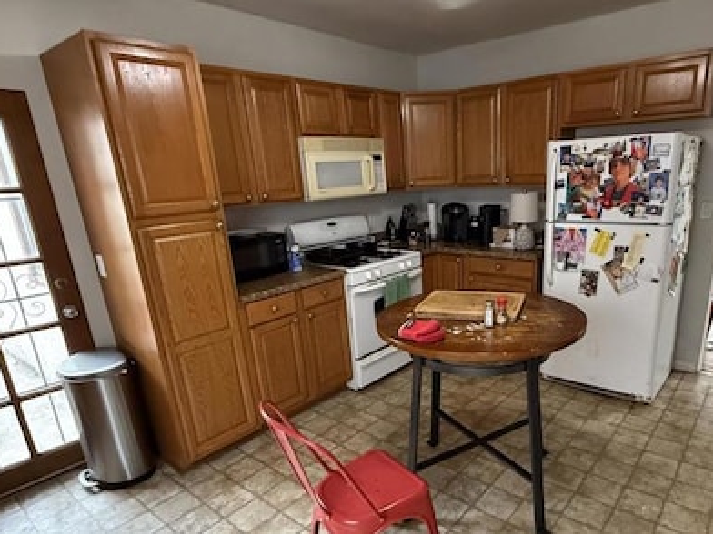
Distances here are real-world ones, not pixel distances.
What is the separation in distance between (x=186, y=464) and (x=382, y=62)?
3522mm

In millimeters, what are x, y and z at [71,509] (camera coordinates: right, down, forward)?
(-1397, 1240, 2440)

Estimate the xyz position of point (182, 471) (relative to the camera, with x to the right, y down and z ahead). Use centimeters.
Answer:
(-94, 116, 263)

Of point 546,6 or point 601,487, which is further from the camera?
point 546,6

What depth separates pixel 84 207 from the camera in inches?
107

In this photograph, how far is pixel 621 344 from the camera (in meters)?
2.71

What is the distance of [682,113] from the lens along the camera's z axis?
107 inches

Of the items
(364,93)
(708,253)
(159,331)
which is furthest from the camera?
(364,93)

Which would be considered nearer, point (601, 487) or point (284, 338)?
point (601, 487)

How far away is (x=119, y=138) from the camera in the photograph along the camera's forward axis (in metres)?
2.33

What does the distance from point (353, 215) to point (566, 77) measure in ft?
6.37

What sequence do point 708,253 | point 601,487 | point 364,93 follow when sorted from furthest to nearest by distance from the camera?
point 364,93 → point 708,253 → point 601,487

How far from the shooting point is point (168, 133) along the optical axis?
8.12 ft

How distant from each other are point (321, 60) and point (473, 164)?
1.42 metres

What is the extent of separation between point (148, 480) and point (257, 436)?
61 cm

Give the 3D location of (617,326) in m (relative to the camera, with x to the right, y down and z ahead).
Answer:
(1.69, 0.38, 2.70)

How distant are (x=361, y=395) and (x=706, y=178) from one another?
2.84m

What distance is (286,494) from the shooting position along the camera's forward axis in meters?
2.32

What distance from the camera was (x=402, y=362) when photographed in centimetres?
365

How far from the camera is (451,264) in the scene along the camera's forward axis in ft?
12.4

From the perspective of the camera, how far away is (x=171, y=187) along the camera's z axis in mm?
2494

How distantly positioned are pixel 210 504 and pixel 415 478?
1216mm

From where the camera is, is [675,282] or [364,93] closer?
[675,282]
